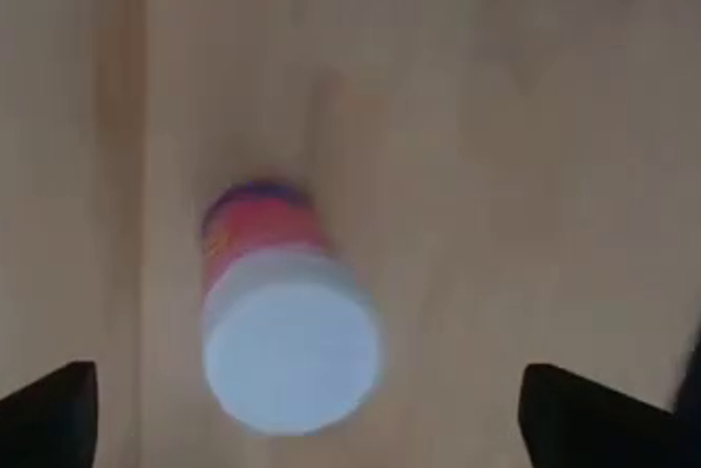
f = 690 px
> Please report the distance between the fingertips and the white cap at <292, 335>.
approx 1.4in
